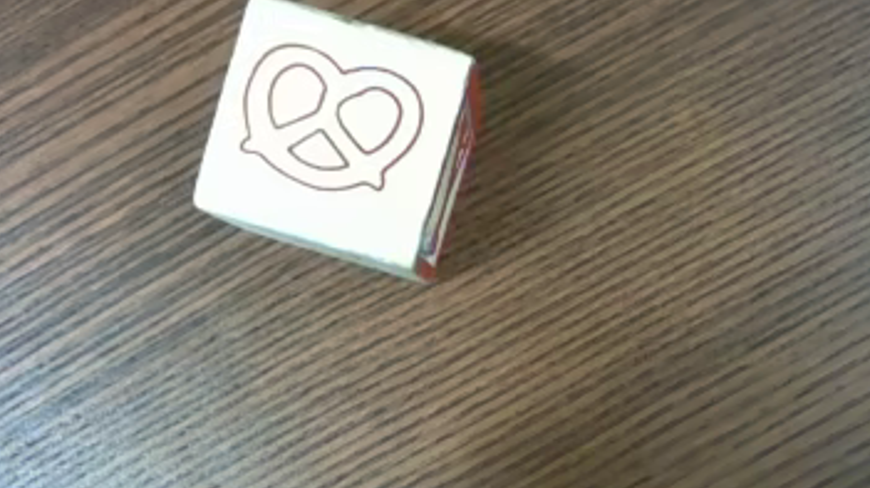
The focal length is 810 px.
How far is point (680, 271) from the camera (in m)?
0.136
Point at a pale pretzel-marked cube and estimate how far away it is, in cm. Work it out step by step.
Location: (343, 137)
Edge pixels: (310, 246), (374, 25)
Apparent size = √((374 − 310)² + (246 − 25)²) = 230 px
Physical size ≈ 3.0 cm
Distance from the camera = focal length × physical size / apparent size = 810 × 3.0 / 230 = 10.6 cm
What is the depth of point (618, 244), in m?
0.136
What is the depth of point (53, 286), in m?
0.136
